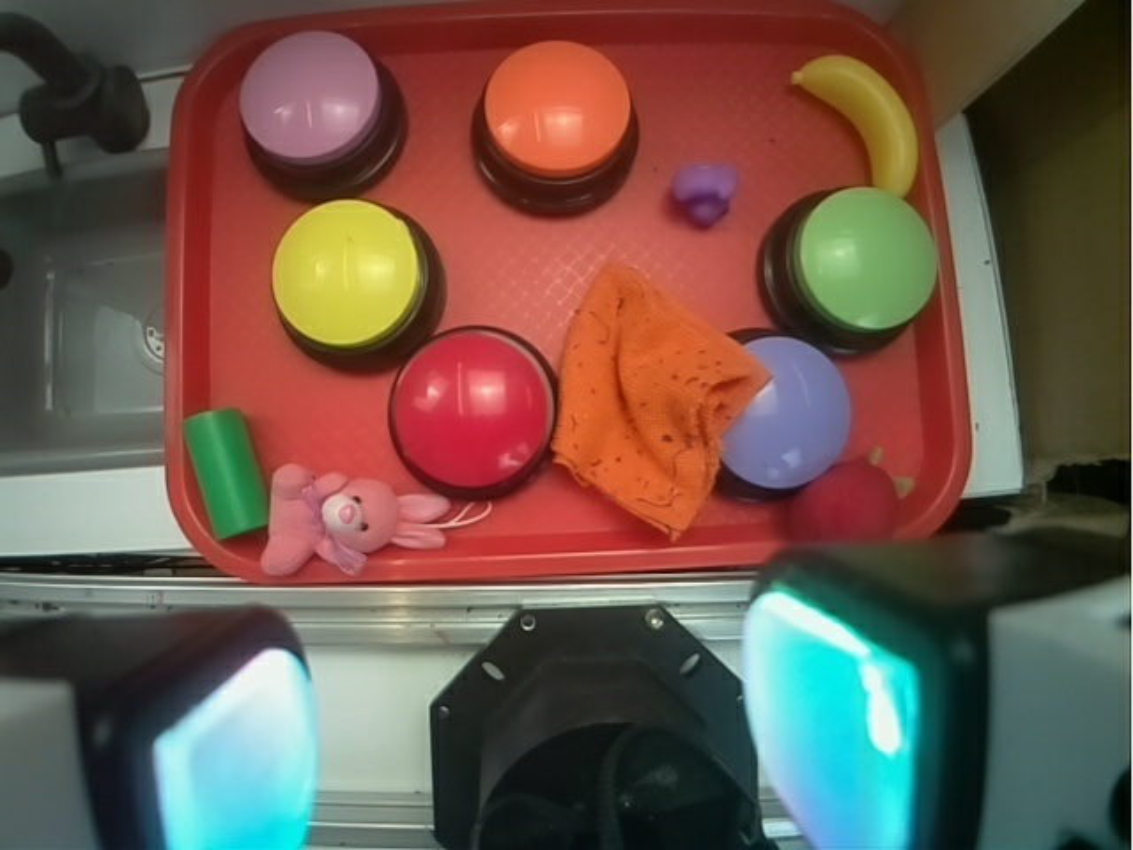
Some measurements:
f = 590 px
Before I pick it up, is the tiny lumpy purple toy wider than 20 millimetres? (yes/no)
Yes.
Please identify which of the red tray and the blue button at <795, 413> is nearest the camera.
blue button
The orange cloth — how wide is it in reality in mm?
91
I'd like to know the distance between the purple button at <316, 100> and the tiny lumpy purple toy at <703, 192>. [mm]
201
